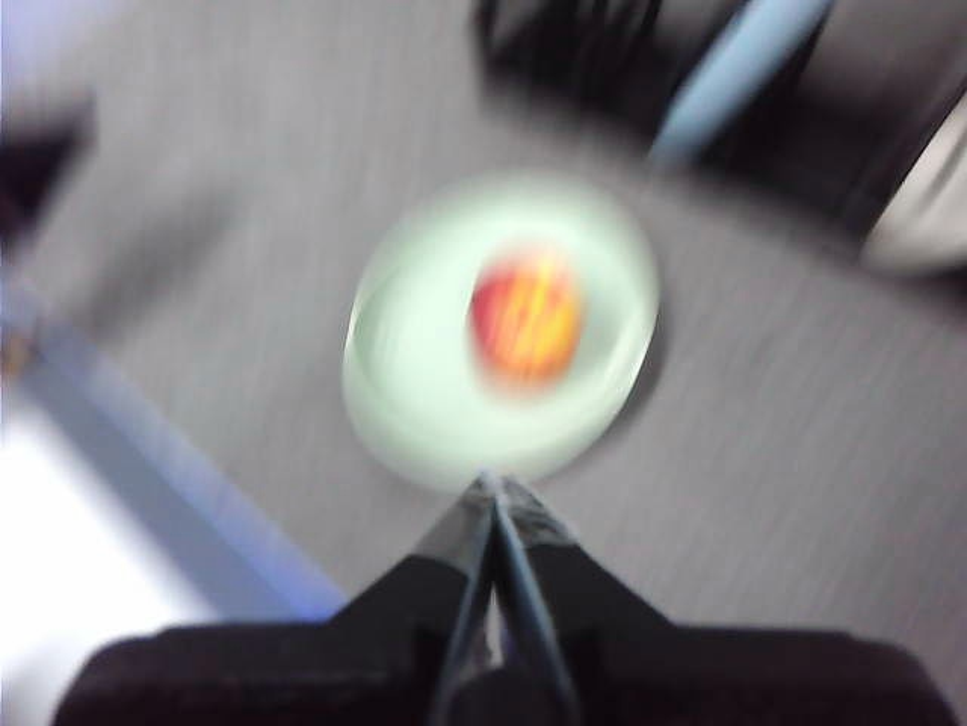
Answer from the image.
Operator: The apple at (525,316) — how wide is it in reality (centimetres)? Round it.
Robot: About 7 cm
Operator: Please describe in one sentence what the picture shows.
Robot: The blurred picture shows a dark gripper pointing towards a pale green dish that holds a rounded red and yellow object, with several indistinct items around the edges.
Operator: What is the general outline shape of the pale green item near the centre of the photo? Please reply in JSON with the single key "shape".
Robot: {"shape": "round"}
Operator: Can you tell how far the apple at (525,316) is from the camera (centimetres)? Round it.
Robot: About 38 cm
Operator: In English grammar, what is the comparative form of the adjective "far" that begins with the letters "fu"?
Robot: Further
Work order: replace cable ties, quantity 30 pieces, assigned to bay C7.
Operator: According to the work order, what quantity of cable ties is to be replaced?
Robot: 30 pieces
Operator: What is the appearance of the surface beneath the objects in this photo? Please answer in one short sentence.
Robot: The objects rest on a plain grey surface.
